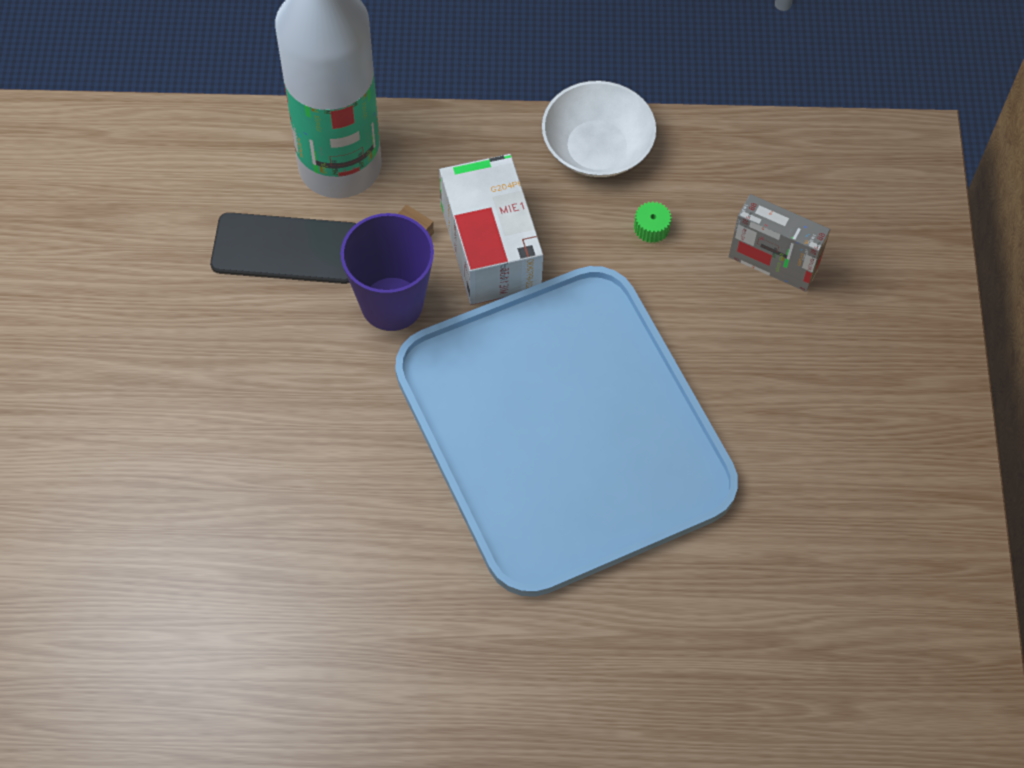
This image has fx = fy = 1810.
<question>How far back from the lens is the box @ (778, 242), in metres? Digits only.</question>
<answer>1.79</answer>
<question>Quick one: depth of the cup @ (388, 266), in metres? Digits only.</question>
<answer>1.82</answer>
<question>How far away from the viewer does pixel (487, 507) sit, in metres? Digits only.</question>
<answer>1.73</answer>
